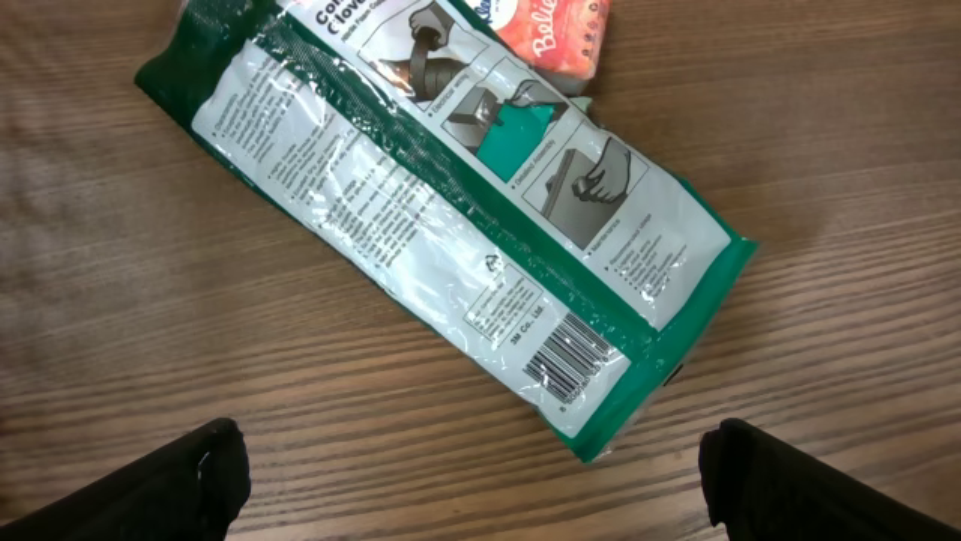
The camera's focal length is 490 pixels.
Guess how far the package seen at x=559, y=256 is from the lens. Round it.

23 centimeters

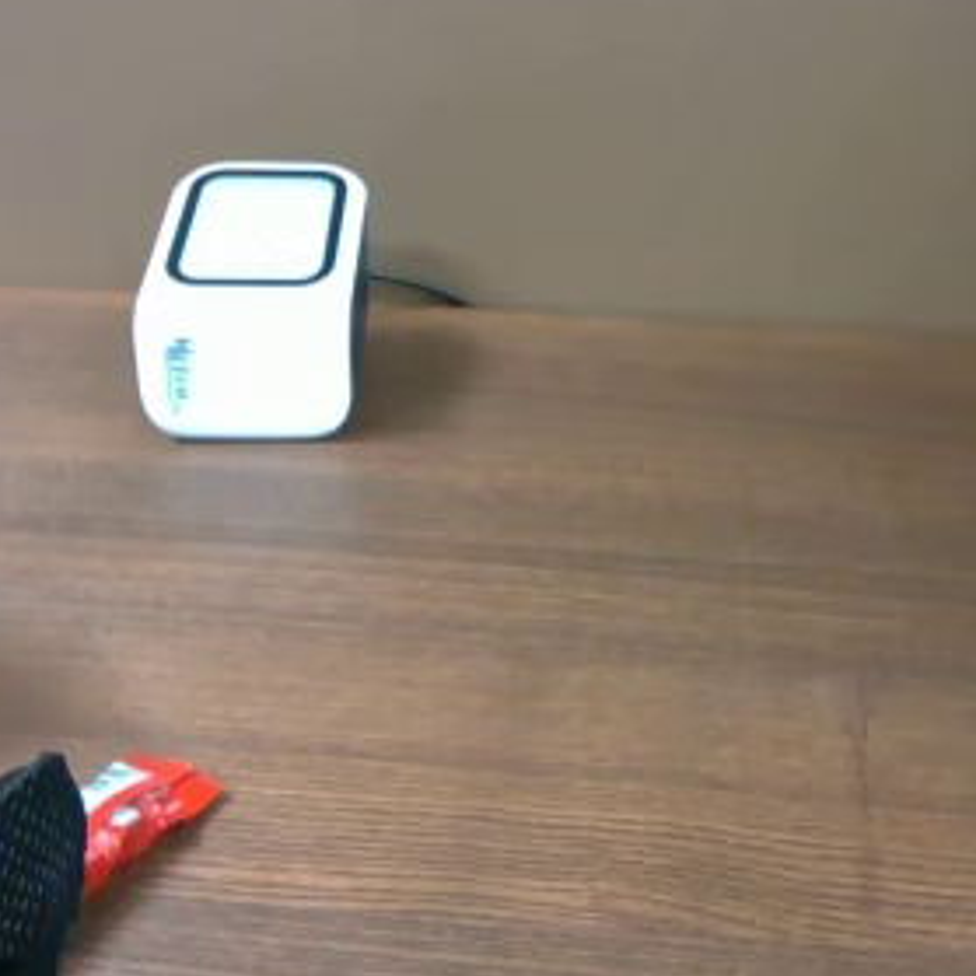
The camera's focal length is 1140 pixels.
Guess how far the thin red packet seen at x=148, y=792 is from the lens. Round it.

31 centimeters

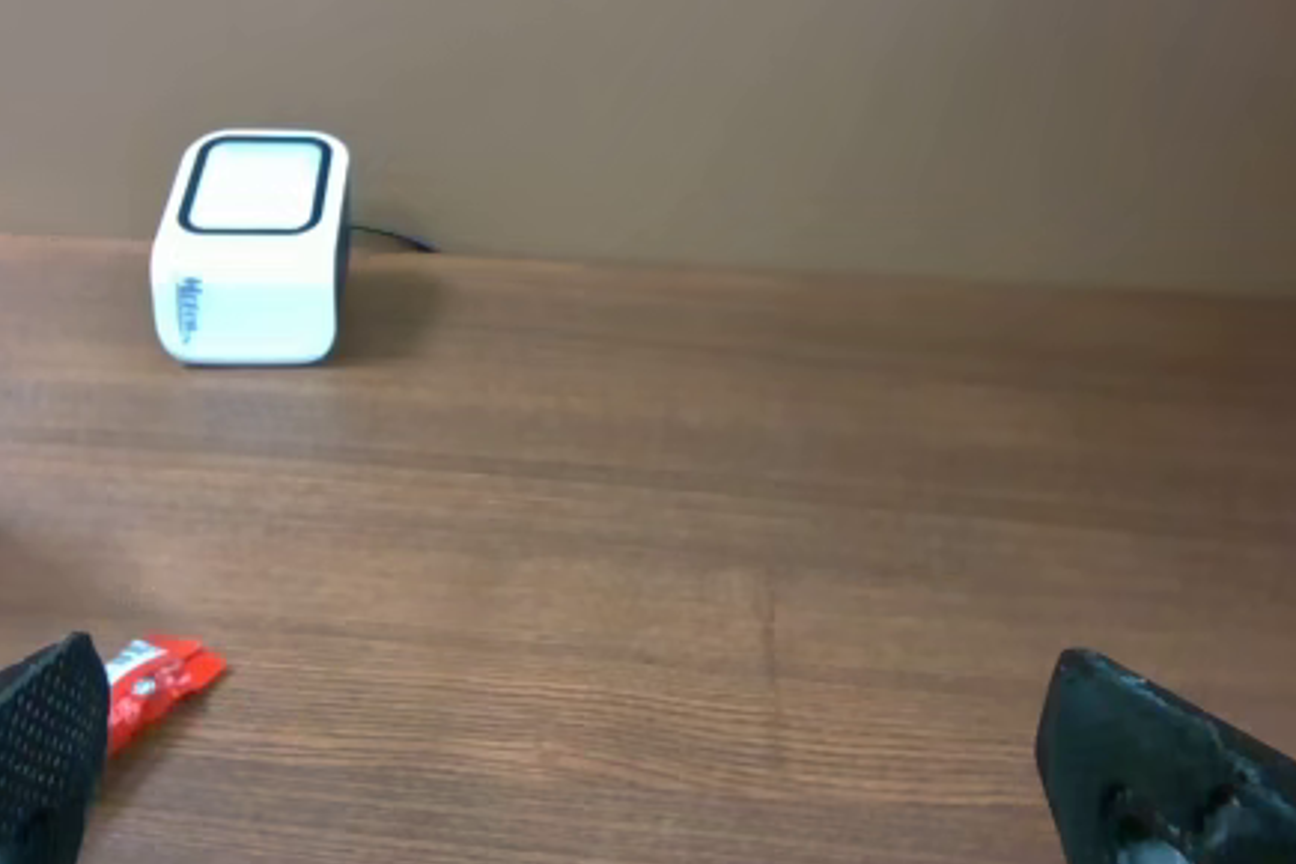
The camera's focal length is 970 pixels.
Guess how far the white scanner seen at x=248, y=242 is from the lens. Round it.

48 centimeters

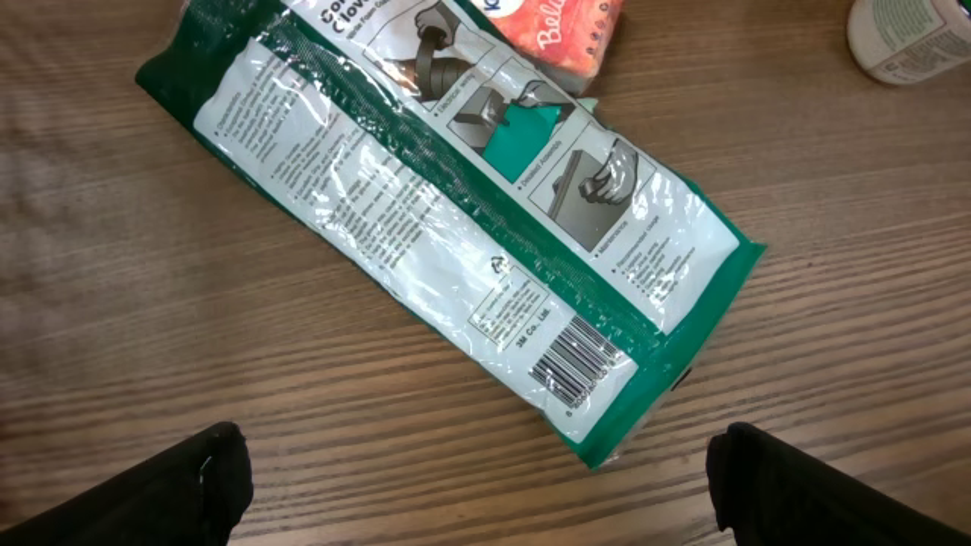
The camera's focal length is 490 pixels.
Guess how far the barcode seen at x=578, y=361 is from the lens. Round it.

23 centimeters

